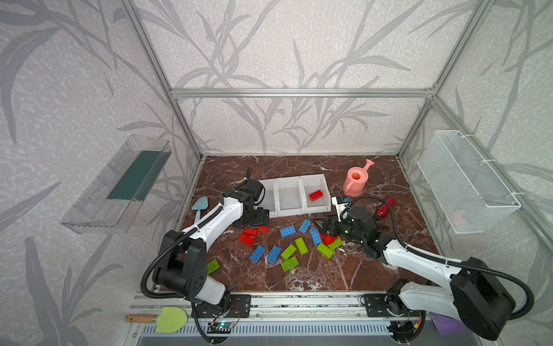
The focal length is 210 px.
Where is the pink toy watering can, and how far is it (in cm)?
(354, 183), 97.2 cm
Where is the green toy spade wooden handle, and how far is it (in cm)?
(170, 320), 72.3 cm
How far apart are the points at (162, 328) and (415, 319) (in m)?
0.859
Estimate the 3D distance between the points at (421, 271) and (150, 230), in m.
0.957
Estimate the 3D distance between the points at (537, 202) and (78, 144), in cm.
126.6
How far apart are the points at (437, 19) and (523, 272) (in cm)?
87.4
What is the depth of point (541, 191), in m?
0.578
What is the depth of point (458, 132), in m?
0.810
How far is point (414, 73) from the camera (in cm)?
91.6
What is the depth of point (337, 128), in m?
1.143
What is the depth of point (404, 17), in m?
0.765
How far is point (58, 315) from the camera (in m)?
0.526
